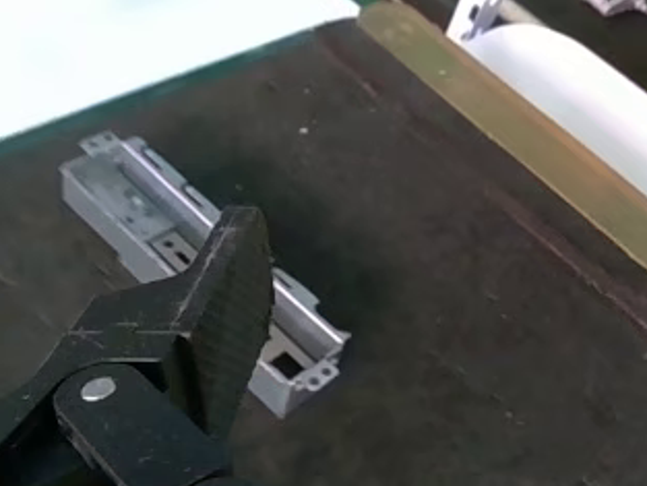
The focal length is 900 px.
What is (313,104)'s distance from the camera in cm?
42.8

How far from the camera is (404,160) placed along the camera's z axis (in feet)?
1.366

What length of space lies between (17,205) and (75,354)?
0.257 meters

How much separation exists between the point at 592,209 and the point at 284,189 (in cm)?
14.6

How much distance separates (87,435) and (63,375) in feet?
0.054

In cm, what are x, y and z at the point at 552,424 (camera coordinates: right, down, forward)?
(8.8, 7.0, 34.1)

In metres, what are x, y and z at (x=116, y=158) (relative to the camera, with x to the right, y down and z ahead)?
(-0.078, -0.034, 0.373)

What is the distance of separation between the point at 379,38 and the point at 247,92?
0.284 feet

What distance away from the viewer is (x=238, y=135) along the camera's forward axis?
1.331ft

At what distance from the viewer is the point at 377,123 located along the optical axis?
42.9 centimetres

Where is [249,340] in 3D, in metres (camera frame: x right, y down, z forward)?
(-0.011, 0.015, 0.148)

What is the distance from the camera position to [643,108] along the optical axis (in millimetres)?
556

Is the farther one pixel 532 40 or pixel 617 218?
pixel 532 40

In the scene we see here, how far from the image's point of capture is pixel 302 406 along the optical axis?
33.0 centimetres

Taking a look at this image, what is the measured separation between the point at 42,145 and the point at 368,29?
0.176 m

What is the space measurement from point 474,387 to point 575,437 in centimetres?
4.3

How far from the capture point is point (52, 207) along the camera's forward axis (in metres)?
0.368

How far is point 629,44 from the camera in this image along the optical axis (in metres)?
1.230

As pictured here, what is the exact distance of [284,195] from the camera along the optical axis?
38.9 centimetres
